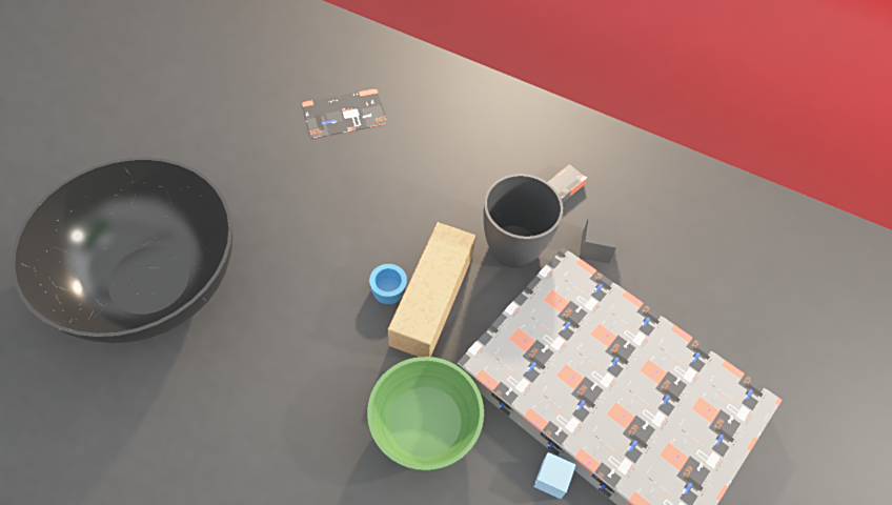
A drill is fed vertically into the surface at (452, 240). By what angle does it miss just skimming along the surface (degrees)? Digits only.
90
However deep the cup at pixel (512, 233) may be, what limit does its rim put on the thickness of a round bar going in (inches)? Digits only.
3
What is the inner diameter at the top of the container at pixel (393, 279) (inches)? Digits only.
1
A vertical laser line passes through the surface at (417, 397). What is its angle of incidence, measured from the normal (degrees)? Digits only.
0
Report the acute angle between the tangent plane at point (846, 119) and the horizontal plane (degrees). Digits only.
90
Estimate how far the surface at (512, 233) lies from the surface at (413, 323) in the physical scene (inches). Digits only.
6
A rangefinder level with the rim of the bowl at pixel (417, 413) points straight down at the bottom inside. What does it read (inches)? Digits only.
1
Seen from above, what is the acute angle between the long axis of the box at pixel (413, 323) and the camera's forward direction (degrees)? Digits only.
16
